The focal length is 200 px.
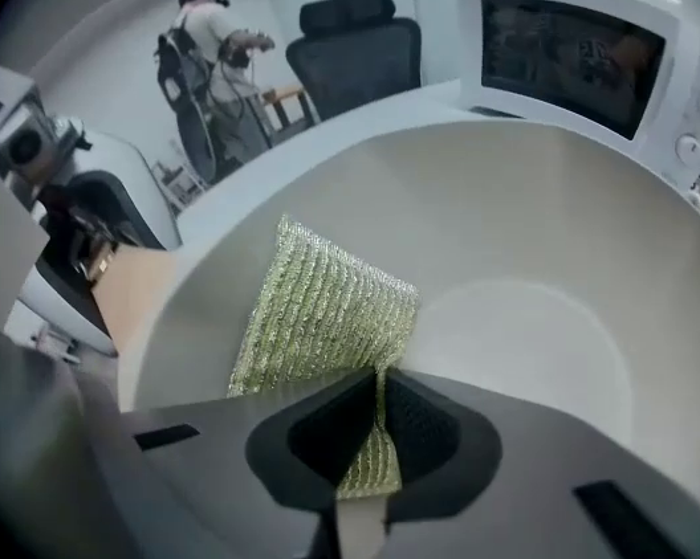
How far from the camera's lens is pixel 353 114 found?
38.5 cm

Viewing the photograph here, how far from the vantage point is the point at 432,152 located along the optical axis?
0.10 m

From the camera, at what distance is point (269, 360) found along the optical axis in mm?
112

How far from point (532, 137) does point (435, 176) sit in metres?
0.07

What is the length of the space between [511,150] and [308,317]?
16.4 cm

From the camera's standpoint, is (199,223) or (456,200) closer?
(456,200)

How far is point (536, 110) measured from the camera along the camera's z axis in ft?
0.57

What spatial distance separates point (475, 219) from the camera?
4.43 inches

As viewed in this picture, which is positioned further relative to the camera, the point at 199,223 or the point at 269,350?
the point at 199,223

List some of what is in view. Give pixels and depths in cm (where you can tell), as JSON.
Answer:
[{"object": "office chair", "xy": [357, 41]}, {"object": "person", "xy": [210, 33]}, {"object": "scrubber", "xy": [324, 319], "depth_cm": 11.6}]

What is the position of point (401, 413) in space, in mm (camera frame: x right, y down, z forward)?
(23, 67, 87)

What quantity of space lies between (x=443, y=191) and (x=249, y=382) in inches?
6.57

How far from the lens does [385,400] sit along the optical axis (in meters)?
0.10

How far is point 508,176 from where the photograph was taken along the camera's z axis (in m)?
0.10

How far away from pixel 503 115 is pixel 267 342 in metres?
0.48

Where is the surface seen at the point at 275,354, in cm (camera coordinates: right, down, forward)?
(-4.4, 4.3, 11.3)

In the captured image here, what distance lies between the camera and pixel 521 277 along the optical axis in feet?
0.36
